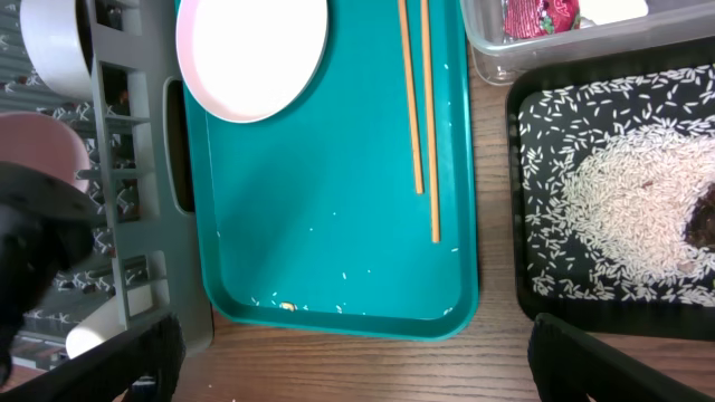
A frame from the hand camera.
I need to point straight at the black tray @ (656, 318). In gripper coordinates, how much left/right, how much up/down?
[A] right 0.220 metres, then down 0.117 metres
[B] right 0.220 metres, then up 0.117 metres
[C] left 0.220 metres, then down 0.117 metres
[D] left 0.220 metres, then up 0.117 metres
A
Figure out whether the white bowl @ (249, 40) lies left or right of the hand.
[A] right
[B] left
B
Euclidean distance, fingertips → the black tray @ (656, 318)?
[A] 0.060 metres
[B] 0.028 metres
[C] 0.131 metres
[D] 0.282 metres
D
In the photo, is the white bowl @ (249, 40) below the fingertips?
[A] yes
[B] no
B
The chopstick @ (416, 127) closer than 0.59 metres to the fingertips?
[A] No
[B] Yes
B
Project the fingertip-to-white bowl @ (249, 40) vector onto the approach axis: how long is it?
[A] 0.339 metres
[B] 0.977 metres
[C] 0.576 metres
A
